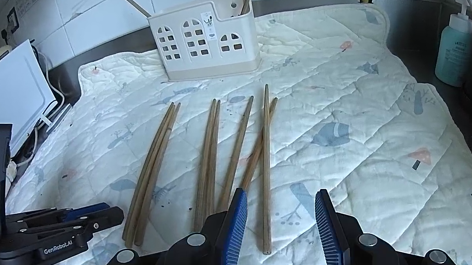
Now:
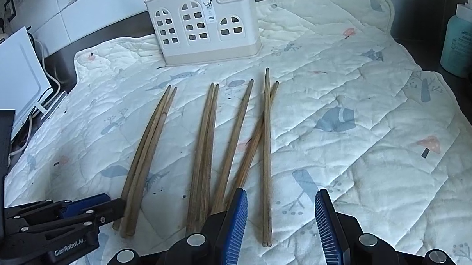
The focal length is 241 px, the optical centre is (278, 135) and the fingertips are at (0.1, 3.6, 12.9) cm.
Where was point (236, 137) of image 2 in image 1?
[238, 152]
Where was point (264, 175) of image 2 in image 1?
[264, 188]
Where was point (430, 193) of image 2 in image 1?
[420, 203]
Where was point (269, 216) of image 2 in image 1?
[268, 226]
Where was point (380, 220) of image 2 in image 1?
[371, 229]
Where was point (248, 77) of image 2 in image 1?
[248, 93]
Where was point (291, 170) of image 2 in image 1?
[289, 183]
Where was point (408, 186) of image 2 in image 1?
[399, 197]
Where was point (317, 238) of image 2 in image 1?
[314, 244]
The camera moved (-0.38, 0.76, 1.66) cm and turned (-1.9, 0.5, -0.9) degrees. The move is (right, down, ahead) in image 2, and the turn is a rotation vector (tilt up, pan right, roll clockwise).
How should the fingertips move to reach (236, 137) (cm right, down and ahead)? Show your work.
Same point in image 1: (238, 152)
Lens distortion: small
Without the rotation = (238, 152) rotated by (1.9, -0.5, 0.9) degrees = (236, 143)
Parallax in y = 143 - 137 = 6 px, too small to triangulate
Depth by eye ≈ 24.2 cm
Right of the camera = (x - centre x) · depth / focal length = (236 - 278) · 24.2 / 241 = -4.2 cm
Down from the camera = (y - centre y) · depth / focal length = (137 - 135) · 24.2 / 241 = 0.2 cm
From the fingertips = (right, down, depth) - fingertips = (-4.2, 0.2, 24.2) - (0.1, 3.6, 12.9) = (-4.3, -3.4, 11.3) cm
Between the fingers? no
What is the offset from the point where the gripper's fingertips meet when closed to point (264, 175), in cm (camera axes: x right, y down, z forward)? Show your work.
Same point in image 1: (264, 188)
Lens distortion: small
Without the rotation = (264, 188) rotated by (1.9, -0.5, 0.9) degrees = (261, 179)
Parallax in y = 179 - 175 = 4 px, too small to triangulate
Depth by eye ≈ 20.0 cm
Right of the camera = (x - centre x) · depth / focal length = (264 - 278) · 20.0 / 241 = -1.2 cm
Down from the camera = (y - centre y) · depth / focal length = (175 - 135) · 20.0 / 241 = 3.3 cm
From the fingertips = (right, down, depth) - fingertips = (-1.2, 3.3, 20.0) - (0.1, 3.6, 12.9) = (-1.3, -0.3, 7.1) cm
Between the fingers? no
